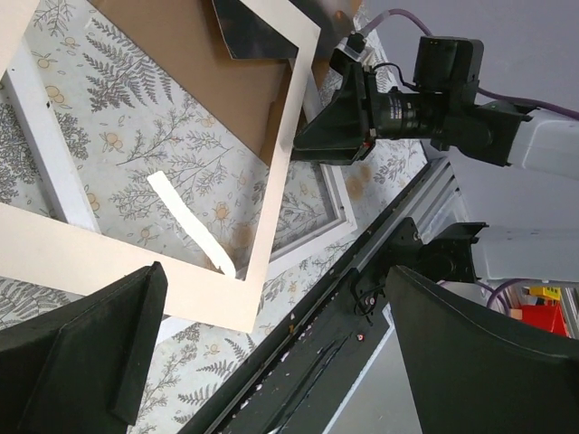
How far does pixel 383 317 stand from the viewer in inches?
23.52

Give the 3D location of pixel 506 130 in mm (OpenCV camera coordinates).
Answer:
(229, -91, 414)

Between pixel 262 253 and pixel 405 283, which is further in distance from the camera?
pixel 262 253

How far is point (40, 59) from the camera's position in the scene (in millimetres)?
325

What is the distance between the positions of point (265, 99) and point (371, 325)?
35.4 centimetres

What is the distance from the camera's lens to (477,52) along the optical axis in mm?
435

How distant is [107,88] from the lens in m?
0.360

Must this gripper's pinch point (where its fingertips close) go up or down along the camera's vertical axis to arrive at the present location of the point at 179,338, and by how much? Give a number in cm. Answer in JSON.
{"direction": "down", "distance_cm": 10.0}

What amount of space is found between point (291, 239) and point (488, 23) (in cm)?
49.9

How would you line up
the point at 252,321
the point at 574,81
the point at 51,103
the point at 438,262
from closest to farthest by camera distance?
1. the point at 51,103
2. the point at 252,321
3. the point at 438,262
4. the point at 574,81

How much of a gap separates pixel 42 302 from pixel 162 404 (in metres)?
0.145

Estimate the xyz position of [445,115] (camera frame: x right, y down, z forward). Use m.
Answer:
(0.180, -0.118, 0.453)

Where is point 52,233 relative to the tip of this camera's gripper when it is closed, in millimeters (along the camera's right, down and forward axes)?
(-190, -7, 164)

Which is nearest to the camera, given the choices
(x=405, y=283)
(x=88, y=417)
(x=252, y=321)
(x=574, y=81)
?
(x=88, y=417)

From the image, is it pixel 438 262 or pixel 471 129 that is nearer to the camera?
pixel 471 129

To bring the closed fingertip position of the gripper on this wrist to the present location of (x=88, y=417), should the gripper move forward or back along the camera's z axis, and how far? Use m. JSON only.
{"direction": "back", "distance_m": 0.061}

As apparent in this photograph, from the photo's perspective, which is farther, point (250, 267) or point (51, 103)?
point (250, 267)

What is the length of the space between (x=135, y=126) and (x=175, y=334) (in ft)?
0.682

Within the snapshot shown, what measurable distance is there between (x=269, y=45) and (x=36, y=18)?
240 mm

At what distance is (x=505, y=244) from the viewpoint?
1.556 ft

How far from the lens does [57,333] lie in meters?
0.079

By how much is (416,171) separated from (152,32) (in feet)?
1.673

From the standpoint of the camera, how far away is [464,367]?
3.46 inches

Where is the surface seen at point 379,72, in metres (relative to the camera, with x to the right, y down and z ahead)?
(0.155, -0.249, 0.674)

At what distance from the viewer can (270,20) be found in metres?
0.474

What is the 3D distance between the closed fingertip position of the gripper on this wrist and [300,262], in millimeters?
353

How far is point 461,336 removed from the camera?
0.291 feet
